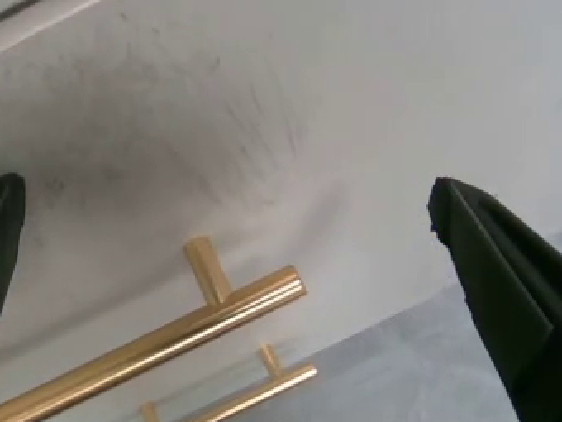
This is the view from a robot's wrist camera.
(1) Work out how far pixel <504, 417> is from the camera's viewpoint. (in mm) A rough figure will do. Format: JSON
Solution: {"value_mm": 599}
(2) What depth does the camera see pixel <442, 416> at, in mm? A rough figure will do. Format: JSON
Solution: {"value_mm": 604}
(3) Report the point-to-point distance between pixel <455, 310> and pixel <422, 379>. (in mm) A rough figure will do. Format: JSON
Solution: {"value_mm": 88}
